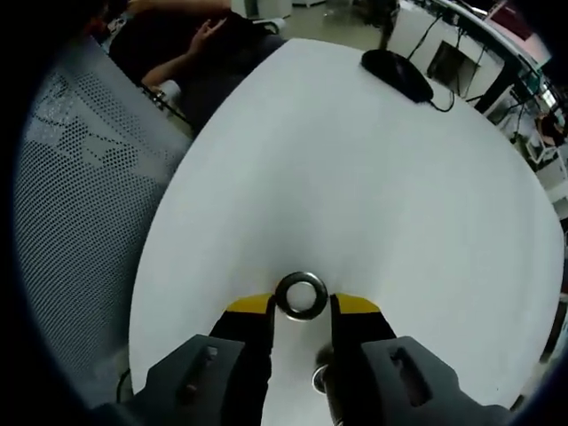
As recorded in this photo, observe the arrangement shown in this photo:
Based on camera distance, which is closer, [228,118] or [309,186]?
[309,186]

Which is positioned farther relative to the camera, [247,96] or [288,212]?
[247,96]

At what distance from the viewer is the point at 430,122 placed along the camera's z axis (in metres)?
0.167

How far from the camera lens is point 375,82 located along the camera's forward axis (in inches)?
7.26

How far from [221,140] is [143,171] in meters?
0.088

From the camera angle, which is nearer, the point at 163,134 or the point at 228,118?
the point at 163,134

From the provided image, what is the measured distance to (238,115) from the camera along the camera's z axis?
0.171 m

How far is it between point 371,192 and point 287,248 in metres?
0.081

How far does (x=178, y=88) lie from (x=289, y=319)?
74.0 centimetres

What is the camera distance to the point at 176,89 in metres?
0.457

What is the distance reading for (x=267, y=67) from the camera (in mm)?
196

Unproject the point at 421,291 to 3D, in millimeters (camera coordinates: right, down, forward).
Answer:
(104, 66, 121)

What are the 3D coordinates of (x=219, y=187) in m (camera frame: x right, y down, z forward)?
(-0.065, -0.021, 0.150)

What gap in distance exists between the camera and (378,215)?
13.9 cm

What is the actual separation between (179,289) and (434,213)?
0.234 m

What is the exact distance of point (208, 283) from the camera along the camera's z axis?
12.9 cm

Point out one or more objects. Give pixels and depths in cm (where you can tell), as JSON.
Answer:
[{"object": "washer", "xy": [302, 295], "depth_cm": 12.5}, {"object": "threaded stud", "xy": [321, 383]}]

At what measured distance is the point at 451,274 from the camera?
0.122 metres
